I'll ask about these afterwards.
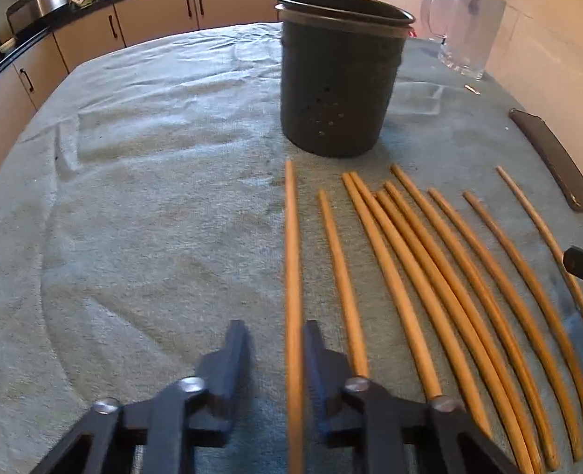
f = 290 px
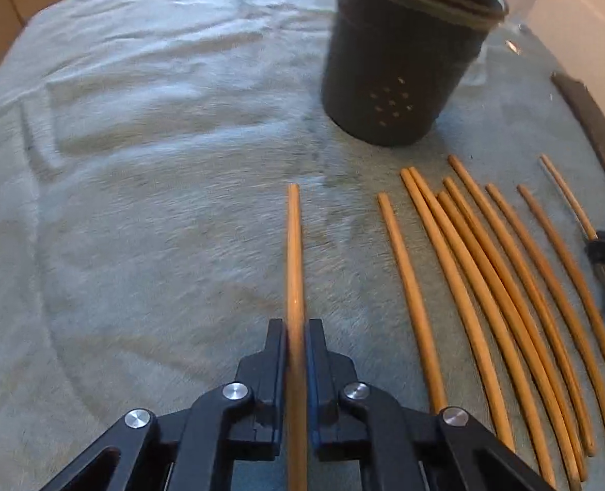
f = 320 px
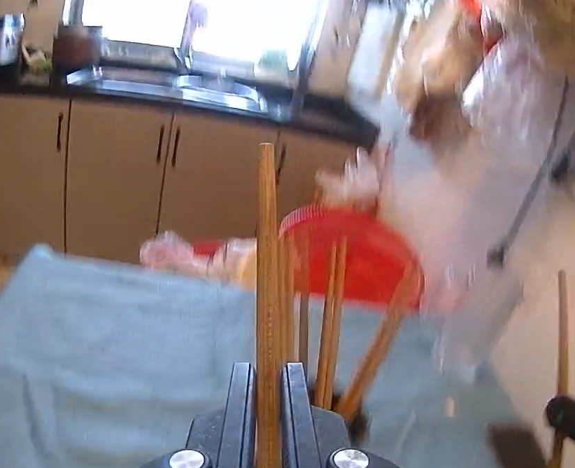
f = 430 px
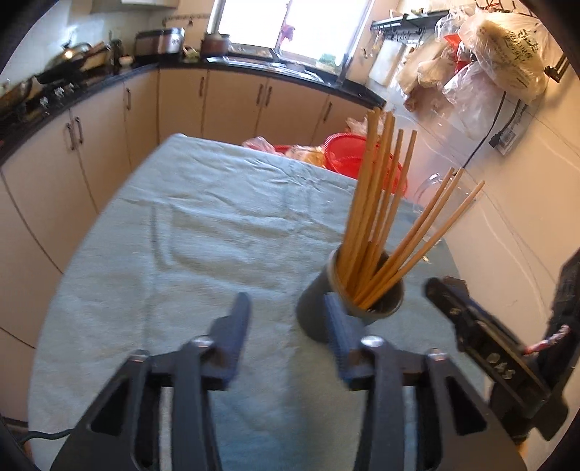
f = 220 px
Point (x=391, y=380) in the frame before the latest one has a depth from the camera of 513 mm.
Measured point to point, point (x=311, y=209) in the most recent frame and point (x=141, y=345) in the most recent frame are 321 mm apart.
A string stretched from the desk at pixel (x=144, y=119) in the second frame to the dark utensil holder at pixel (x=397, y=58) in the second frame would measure 145 mm.
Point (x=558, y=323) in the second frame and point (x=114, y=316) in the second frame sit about 252 mm from each other.
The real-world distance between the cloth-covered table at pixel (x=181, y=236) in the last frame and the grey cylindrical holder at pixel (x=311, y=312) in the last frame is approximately 191 mm.
